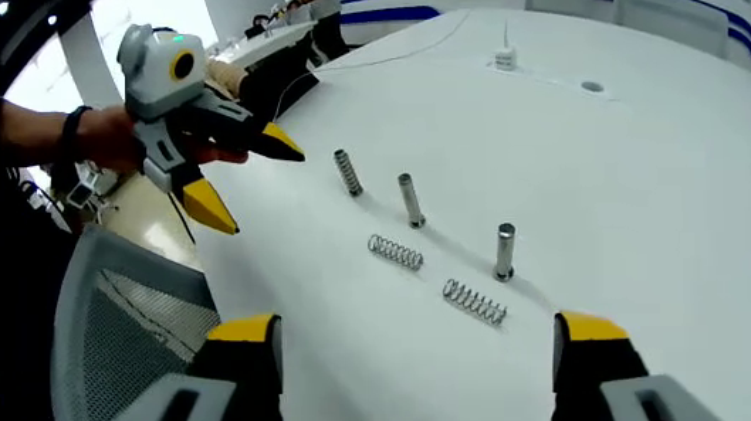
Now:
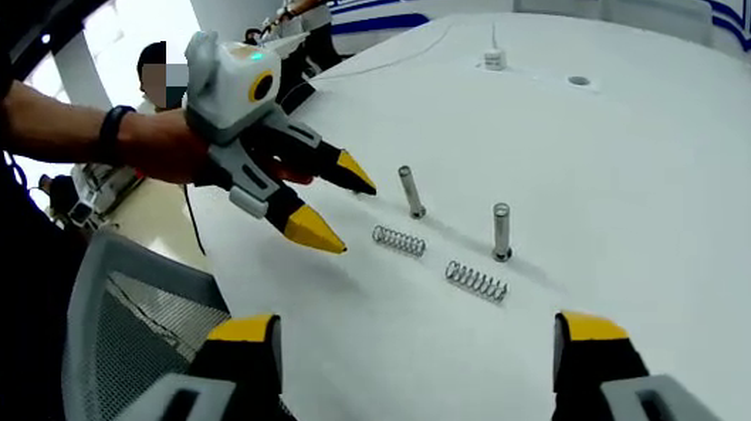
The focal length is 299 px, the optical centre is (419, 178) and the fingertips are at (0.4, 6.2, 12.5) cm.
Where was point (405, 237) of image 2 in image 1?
[402, 249]
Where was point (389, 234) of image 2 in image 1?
[386, 245]
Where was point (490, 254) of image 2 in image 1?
[490, 272]
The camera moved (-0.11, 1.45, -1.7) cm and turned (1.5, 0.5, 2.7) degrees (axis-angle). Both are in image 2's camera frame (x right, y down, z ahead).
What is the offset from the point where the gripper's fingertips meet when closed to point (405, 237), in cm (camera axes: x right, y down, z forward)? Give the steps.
Same point in image 1: (402, 249)
Lens distortion: small
With the camera's turn undone = (402, 249) rotated by (-1.5, -0.5, -2.7) degrees = (403, 258)
Parallax in y = 258 − 237 = 21 px
Pixels from centre = 258 − 178 = 80 px
Depth = (focal length × move down − pixels from centre × move ahead) ÷ parallax = (299 × 1.45 − 80 × (-1.7)) ÷ 21 = (433.55 − (-136)) ÷ 21 = 569.55 ÷ 21 = 27.1 cm
Right of the camera = (x − centre x) × depth ÷ focal length = (405 − 419) × 27.1 ÷ 299 = -1.3 cm
Down from the camera = (y − centre y) × depth ÷ focal length = (237 − 178) × 27.1 ÷ 299 = 5.3 cm
Offset = (right, down, depth) − fingertips = (-1.3, 5.3, 27.1) − (0.4, 6.2, 12.5) = (-1.7, -0.9, 14.6) cm
If I closed now, would that point be between the fingertips? no
